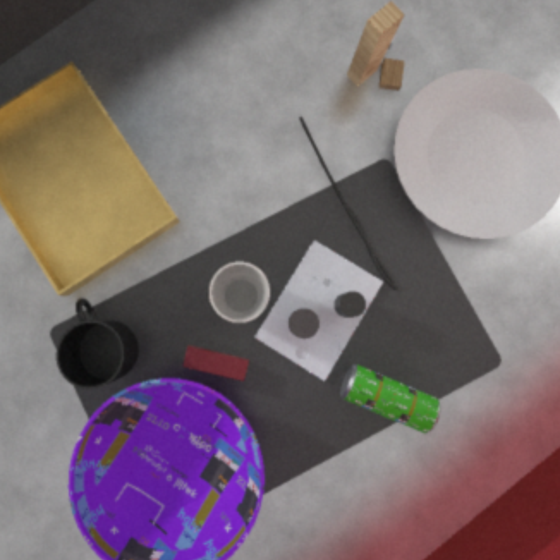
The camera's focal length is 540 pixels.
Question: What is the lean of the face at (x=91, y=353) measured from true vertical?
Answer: 90 degrees

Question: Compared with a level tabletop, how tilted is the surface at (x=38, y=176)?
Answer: 0 degrees

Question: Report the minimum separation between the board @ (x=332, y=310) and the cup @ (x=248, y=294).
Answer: 2.1 centimeters

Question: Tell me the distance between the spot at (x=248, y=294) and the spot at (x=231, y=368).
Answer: 11.4 centimeters

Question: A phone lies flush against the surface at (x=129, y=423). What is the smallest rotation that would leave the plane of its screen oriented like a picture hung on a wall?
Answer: 52 degrees

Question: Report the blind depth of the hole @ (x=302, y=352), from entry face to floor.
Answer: 0.6 centimeters

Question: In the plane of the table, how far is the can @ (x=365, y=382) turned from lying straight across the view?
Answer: 22 degrees

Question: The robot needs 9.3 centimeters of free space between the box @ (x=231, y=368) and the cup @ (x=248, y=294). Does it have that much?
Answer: no

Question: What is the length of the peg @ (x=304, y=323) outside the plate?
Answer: 2.3 centimeters

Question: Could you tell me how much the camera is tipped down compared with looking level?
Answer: 85 degrees

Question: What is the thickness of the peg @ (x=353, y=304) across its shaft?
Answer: 3.7 centimeters

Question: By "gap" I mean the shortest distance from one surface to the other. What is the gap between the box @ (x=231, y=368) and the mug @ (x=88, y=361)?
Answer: 7.2 centimeters

